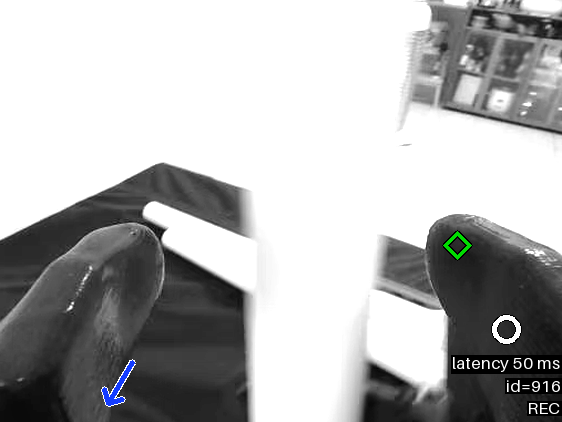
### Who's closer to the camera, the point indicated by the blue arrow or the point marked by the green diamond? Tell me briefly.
It's the point indicated by the blue arrow.

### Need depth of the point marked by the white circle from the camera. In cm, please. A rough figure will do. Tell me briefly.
8 centimetres.

